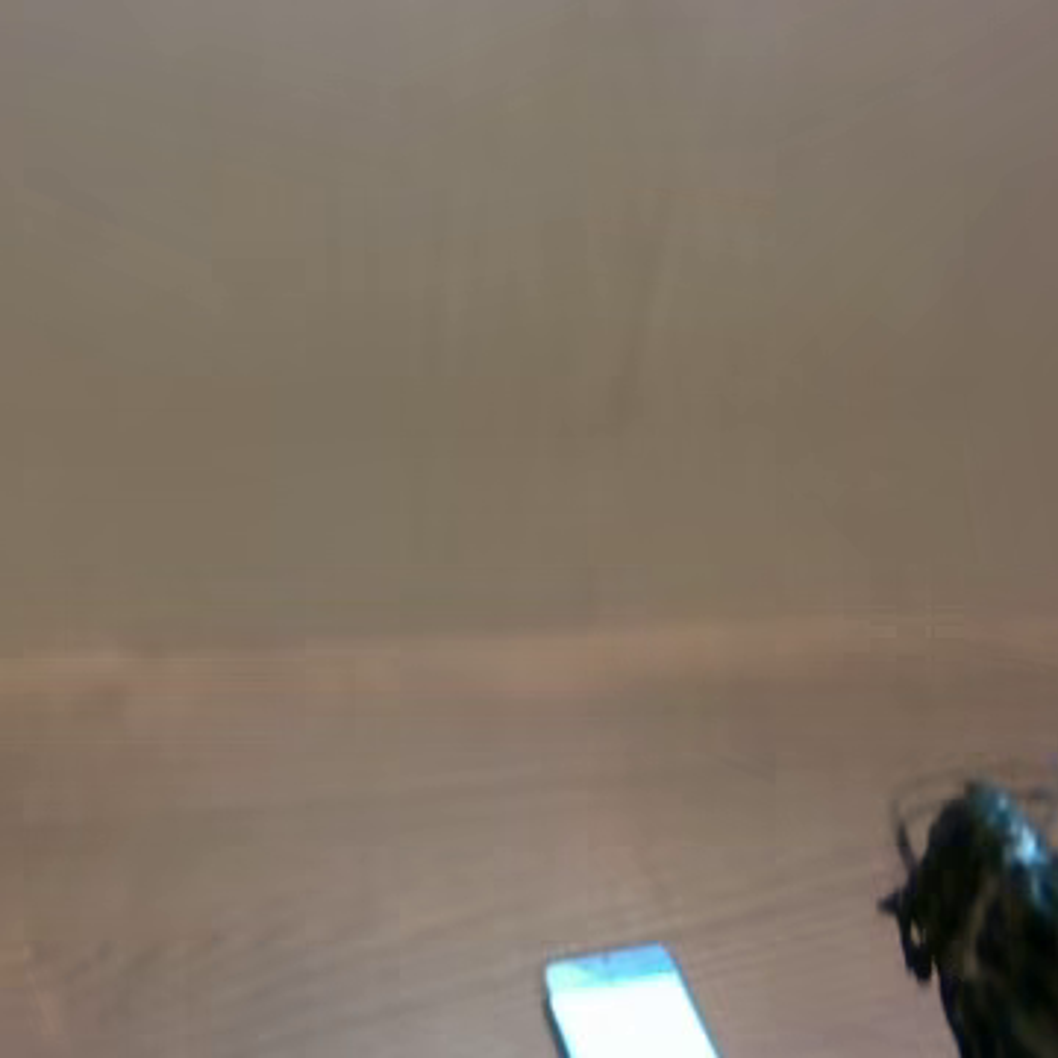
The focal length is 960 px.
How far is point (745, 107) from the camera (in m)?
0.600
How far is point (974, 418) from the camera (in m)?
0.757
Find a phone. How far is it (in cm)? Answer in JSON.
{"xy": [624, 1015], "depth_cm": 48.8}
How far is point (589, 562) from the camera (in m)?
0.770
